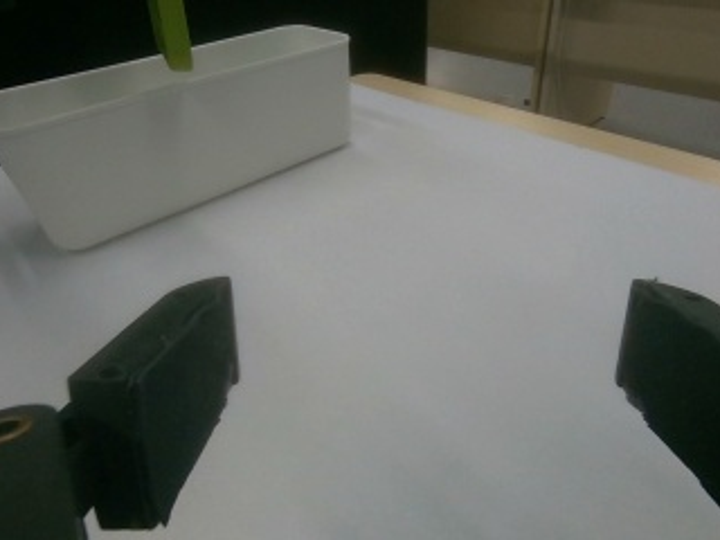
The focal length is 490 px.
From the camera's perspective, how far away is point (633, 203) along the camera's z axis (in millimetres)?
347

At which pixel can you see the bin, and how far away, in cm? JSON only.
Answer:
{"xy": [165, 124], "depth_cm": 34.5}

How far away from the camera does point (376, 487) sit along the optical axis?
0.198m

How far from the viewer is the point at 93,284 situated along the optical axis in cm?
32.5

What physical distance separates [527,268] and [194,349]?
0.839 feet

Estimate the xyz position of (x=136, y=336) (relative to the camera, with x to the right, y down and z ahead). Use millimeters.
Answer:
(-33, 10, 75)

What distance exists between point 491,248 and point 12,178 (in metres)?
0.309

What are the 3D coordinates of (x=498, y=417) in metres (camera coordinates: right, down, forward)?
(0.063, 0.066, 0.217)

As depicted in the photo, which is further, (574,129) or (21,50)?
(21,50)

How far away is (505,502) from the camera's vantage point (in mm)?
186

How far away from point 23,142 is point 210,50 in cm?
19.4

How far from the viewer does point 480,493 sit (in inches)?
7.51

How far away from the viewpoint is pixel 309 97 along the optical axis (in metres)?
0.405

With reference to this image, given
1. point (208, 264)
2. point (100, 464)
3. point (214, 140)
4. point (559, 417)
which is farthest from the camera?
point (214, 140)

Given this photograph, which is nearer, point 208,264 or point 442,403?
point 442,403

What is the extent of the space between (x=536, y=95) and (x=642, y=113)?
758mm

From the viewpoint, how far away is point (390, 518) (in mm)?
187

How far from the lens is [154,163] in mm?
352
